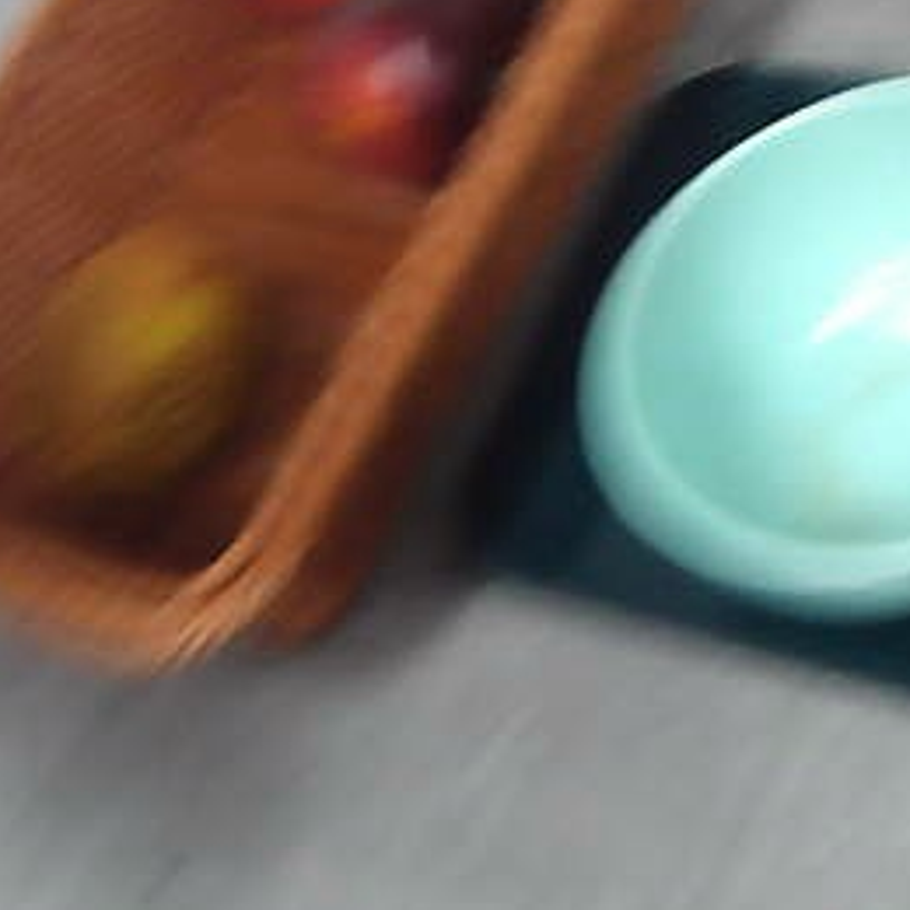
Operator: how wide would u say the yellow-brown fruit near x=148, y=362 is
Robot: Just about 0.081 m.
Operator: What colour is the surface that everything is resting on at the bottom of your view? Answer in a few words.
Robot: Grey
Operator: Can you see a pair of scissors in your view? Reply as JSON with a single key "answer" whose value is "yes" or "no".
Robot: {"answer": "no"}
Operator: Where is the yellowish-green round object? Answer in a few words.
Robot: In the brown wooden-looking tray
